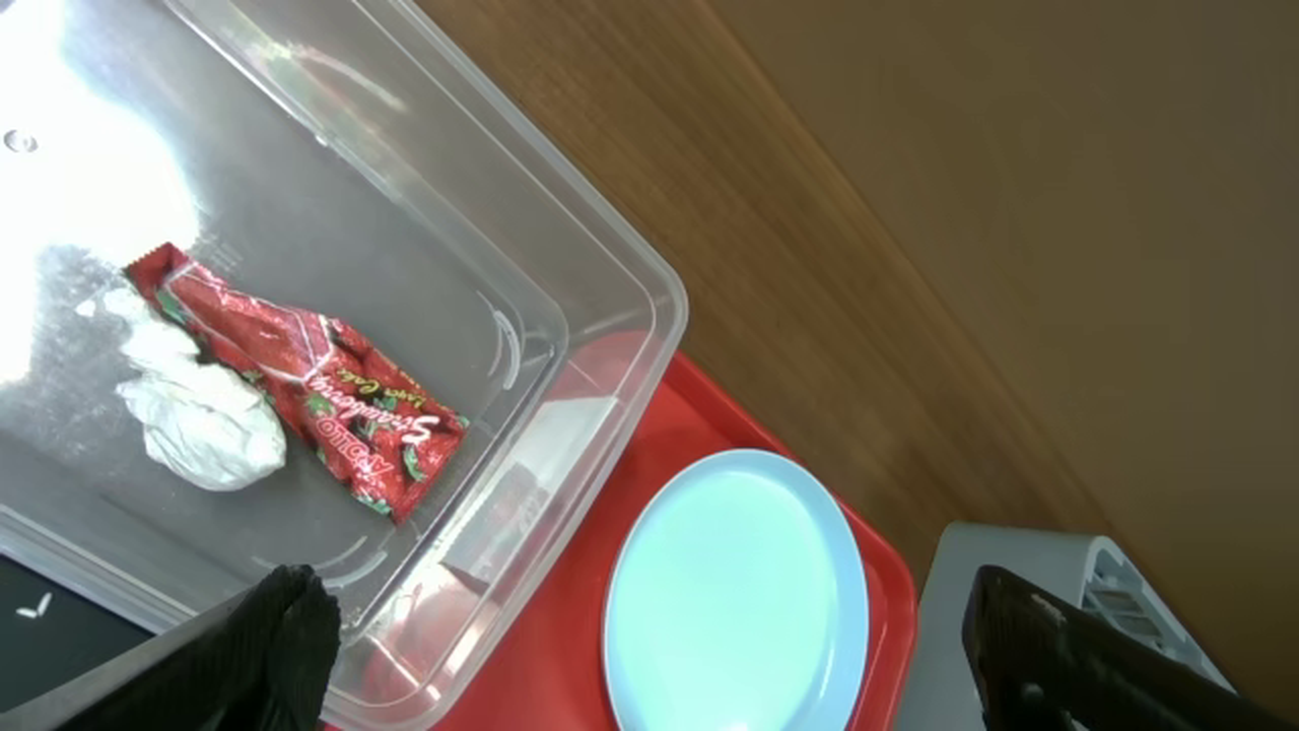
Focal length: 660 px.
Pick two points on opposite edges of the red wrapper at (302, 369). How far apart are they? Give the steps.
Physical span ≈ 13.5 cm
Endpoints: (156, 249), (435, 478)
Span in pixels = √((435 − 156)² + (478 − 249)²) = 361 px
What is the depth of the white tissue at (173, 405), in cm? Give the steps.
Physical span ≈ 3.2 cm
Endpoints: (144, 442), (205, 366)
Span in pixels = √((205 − 144)² + (442 − 366)²) = 97 px
Distance = focal length × physical span ÷ span in pixels = 660 × 3.2 ÷ 97 = 21.8 cm
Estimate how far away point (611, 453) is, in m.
0.23
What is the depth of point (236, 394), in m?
0.23
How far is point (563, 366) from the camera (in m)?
0.33
